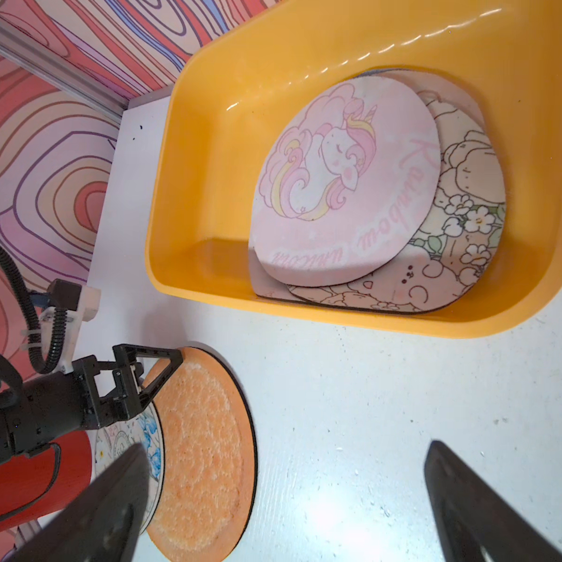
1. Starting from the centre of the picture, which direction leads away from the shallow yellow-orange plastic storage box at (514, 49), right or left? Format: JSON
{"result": "left"}
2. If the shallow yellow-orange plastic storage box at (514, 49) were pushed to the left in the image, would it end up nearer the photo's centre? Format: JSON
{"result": "yes"}
